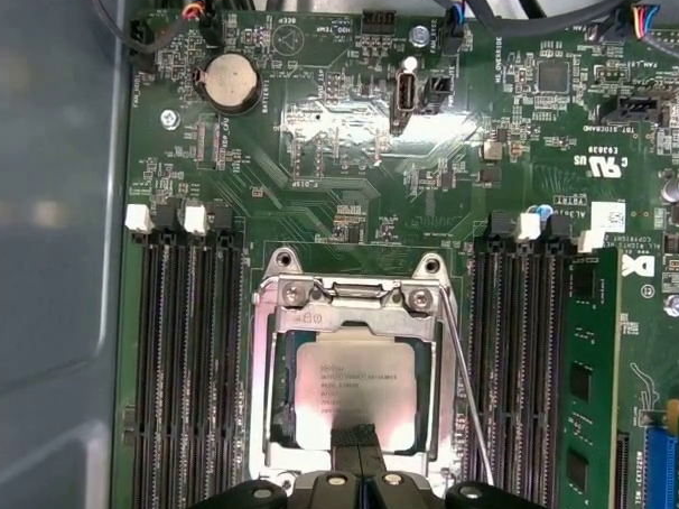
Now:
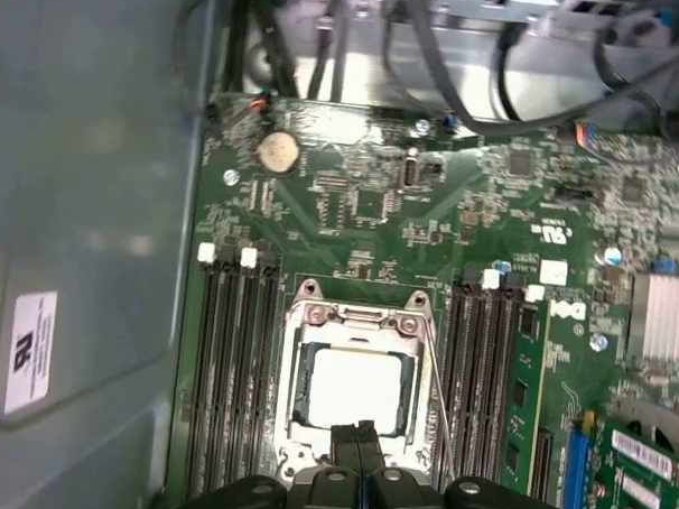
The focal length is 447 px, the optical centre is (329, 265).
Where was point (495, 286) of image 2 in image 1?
[536, 235]
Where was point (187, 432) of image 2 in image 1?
[132, 464]
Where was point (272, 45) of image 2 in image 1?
out of view
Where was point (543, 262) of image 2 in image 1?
[594, 204]
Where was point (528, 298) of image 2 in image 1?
[582, 249]
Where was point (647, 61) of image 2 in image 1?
out of view
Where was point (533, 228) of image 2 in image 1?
[577, 159]
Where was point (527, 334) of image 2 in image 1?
[584, 299]
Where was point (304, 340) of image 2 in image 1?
[280, 329]
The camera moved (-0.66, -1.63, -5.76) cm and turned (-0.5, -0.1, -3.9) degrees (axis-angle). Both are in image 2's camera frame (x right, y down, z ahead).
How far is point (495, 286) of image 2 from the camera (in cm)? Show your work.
Match in image 1: (536, 235)
Lens distortion: small
Without the rotation = (536, 235) rotated by (0.5, 0.1, 3.9) degrees = (539, 245)
Disparity in x = 539 - 495 = 44 px
Pixels from centre = 539 - 329 = 210 px
Depth = (focal length · move right - pixels from centre · move ahead) / disparity = (447 · (-0.66) - 210 · (-5.76)) / 44 = (-295.02 - (-1209.6)) / 44 = 914.58 / 44 = 20.8 cm
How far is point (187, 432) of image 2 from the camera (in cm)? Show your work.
Match in image 1: (132, 464)
Lens distortion: small
Without the rotation = (132, 464) rotated by (0.5, 0.1, 3.9) degrees = (121, 445)
Disparity in x = 121 - 187 = -66 px
Pixels from centre = 121 - 329 = -208 px
Depth = (focal length · move right - pixels from centre · move ahead) / disparity = (447 · (-0.66) - (-208) · (-5.76)) / (-66) = (-295.02 - 1198.08) / (-66) = -1493.1 / (-66) = 22.6 cm
